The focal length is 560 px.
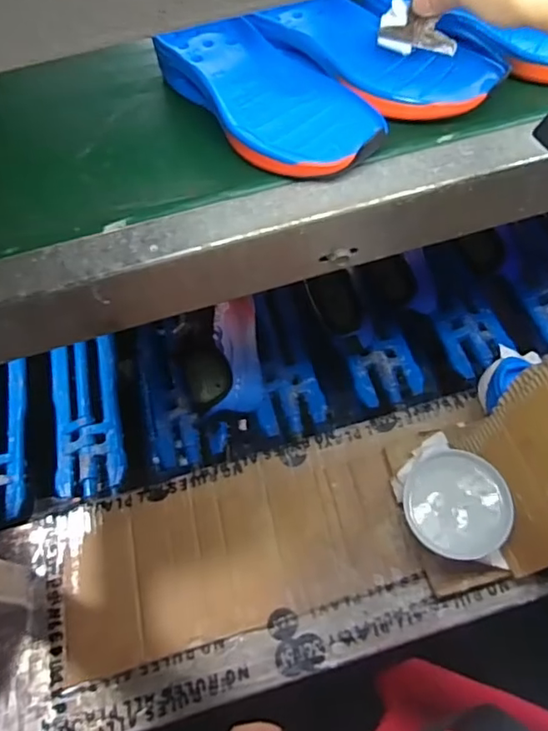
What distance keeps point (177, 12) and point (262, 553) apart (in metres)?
0.63

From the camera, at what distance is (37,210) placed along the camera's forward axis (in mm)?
435

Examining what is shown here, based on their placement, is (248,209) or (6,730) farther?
(6,730)

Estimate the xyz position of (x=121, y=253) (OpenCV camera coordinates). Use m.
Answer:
(-0.110, -0.082, 0.403)

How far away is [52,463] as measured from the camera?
81.3 cm

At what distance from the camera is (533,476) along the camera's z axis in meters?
0.59

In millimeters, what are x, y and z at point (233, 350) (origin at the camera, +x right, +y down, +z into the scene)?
(-54, -24, 774)

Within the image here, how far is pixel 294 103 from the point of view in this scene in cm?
43.6

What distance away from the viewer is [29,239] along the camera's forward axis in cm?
42.2

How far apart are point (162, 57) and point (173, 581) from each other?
0.55 metres

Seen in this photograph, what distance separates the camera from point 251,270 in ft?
1.44

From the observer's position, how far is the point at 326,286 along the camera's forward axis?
759 mm

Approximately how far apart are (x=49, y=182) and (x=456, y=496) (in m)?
0.51

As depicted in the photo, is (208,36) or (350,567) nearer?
(208,36)

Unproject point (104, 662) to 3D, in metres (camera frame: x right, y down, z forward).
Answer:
(-0.178, 0.311, 0.649)

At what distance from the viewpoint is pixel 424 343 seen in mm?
973

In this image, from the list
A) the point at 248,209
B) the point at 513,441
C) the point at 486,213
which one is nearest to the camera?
the point at 248,209

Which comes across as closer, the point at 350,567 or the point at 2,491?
the point at 350,567

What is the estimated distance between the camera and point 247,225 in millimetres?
403

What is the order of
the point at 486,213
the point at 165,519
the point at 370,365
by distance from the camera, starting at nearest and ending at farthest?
the point at 486,213, the point at 165,519, the point at 370,365

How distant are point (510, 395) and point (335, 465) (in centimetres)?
22.3

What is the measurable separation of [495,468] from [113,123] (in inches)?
20.58

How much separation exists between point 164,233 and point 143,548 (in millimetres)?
426
